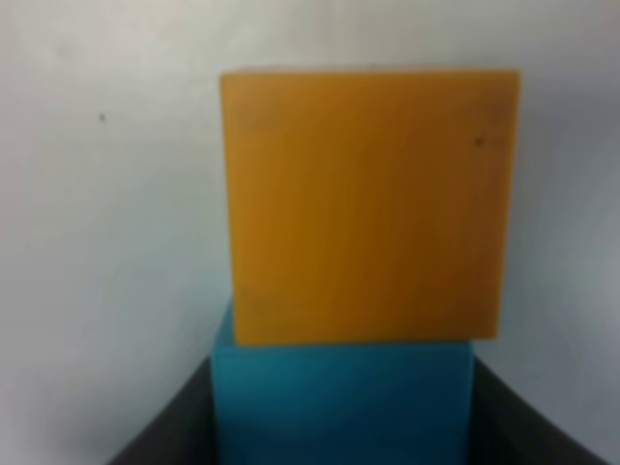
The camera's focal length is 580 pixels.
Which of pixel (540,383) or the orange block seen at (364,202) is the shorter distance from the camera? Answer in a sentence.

Between pixel (540,383) and the orange block seen at (364,202), the one closer to the camera is the orange block seen at (364,202).

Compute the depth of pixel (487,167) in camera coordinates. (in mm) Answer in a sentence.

Pixel (487,167) lies at roughly 88 mm from the camera.

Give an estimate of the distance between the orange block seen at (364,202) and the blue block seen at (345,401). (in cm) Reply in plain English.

Straight-line distance, the orange block seen at (364,202) to the blue block seen at (345,401): 3.5 cm.

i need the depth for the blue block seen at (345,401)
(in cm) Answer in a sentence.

In this image, the depth of the blue block seen at (345,401) is roughly 9.9 cm.

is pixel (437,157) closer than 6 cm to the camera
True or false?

False.

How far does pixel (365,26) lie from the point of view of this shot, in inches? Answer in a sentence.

The camera is separated from pixel (365,26) by 4.1 in.

